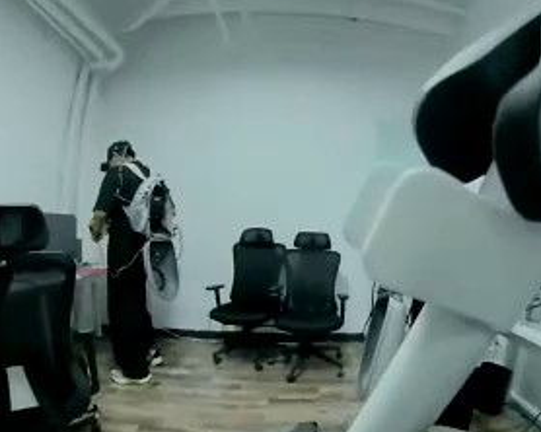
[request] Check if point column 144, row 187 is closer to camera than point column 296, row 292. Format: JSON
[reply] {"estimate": true}
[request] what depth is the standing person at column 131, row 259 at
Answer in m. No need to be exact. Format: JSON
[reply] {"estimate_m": 2.1}
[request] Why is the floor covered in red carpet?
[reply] The floor isn't red carpet; it has a wood-plank look.
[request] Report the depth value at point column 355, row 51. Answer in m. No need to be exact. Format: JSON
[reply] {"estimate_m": 3.0}
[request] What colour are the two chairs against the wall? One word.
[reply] Black
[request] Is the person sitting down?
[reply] No, the person is standing.
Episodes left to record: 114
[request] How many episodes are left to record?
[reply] 114 episodes
